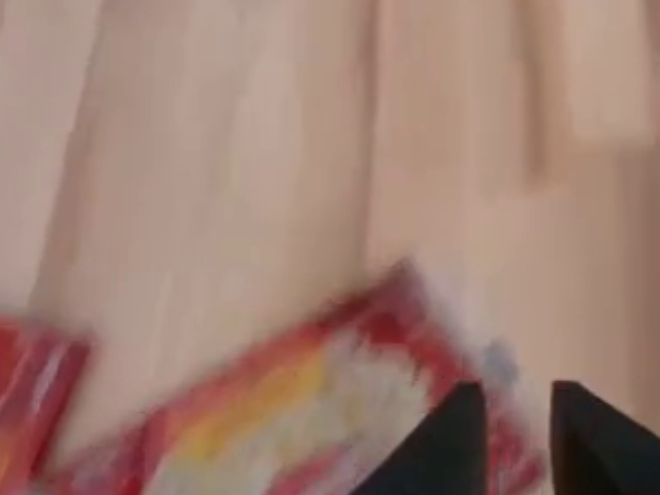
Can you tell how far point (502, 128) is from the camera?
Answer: around 336 millimetres
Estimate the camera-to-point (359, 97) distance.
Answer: around 352 millimetres
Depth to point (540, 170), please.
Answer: around 324 millimetres
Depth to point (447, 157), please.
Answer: around 333 millimetres
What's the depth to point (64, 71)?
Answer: around 376 millimetres
